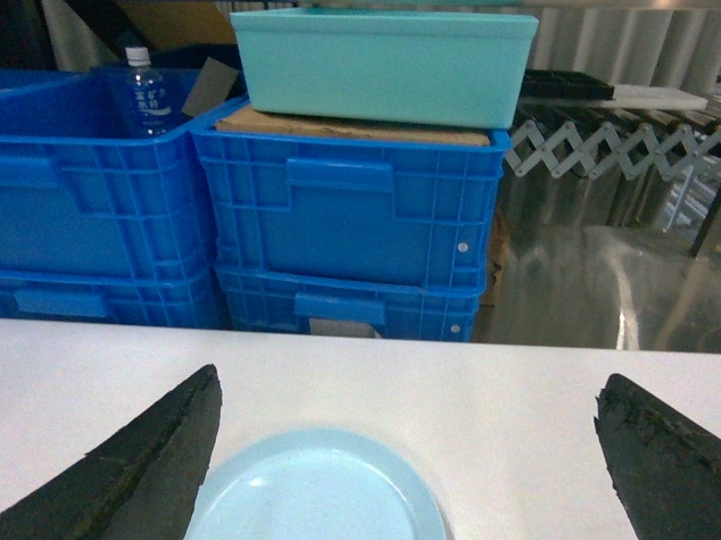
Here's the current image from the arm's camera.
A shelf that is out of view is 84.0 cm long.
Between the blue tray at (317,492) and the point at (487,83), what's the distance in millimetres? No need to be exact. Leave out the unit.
405
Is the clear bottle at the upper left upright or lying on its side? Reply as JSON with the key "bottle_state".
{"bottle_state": "upright"}
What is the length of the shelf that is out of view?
84.0 cm
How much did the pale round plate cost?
I can't tell what the plate cost from a photo.
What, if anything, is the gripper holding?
The gripper isn't holding anything.
